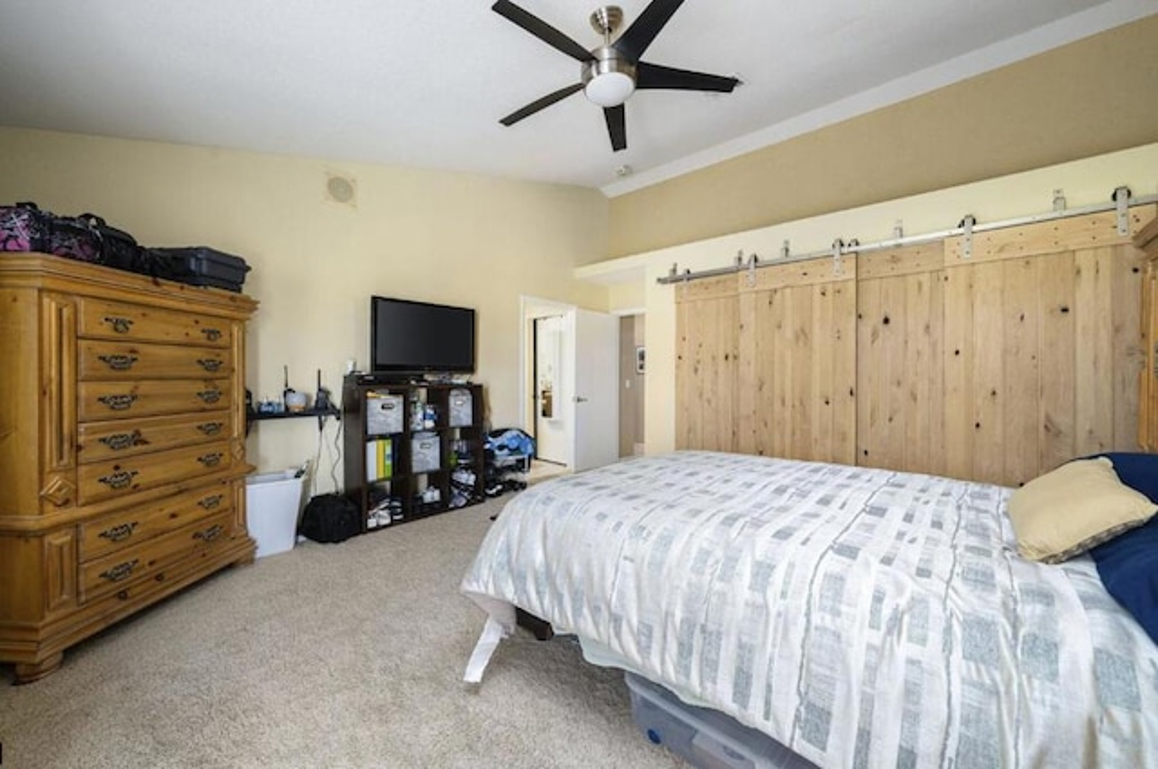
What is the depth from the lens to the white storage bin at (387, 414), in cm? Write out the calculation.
Opposite edges: (384, 394), (384, 435)
Real size parallel to the image plane: about 30.6 cm
Apparent size = 435 - 394 = 41 px
Focal length: about 460 px
Distance from the camera = focal length * real size / apparent size = 460 * 30.6 / 41 = 343.3 cm
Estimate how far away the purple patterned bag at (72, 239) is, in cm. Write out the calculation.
Opposite edges: (49, 244), (101, 244)
Real size parallel to the image plane: about 21.6 cm
Apparent size = 101 - 49 = 52 px
Distance from the camera = focal length * real size / apparent size = 460 * 21.6 / 52 = 191.1 cm
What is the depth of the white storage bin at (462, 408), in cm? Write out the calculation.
Opposite edges: (460, 388), (461, 427)
Real size parallel to the image plane: about 33.7 cm
Apparent size = sqrt((461 - 460)^2 + (427 - 388)^2) = 39 px
Distance from the camera = focal length * real size / apparent size = 460 * 33.7 / 39 = 397.5 cm
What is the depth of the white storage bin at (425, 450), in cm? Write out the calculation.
Opposite edges: (425, 432), (425, 472)
Real size parallel to the image plane: about 32.9 cm
Apparent size = 472 - 432 = 40 px
Distance from the camera = focal length * real size / apparent size = 460 * 32.9 / 40 = 378.4 cm
